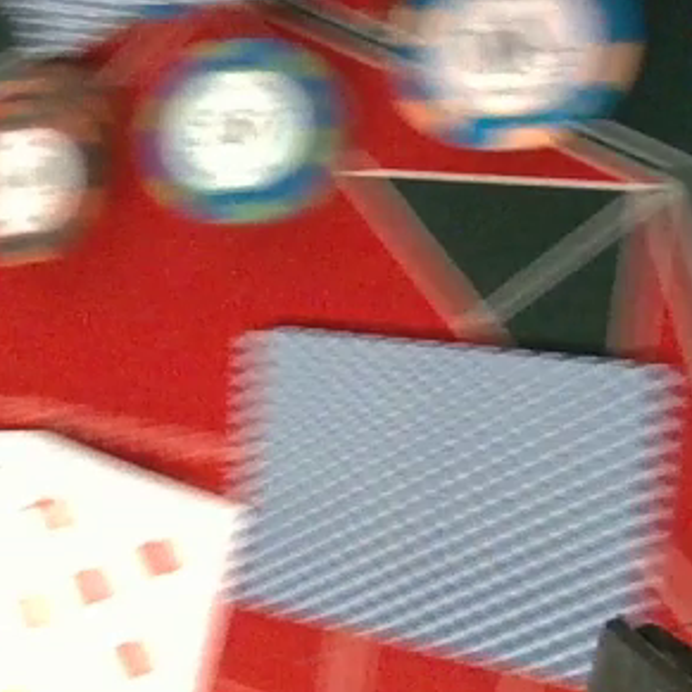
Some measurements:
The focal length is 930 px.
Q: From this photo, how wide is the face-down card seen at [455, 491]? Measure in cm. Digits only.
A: 8.8
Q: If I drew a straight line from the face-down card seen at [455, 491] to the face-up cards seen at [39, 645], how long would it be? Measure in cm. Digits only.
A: 11.6
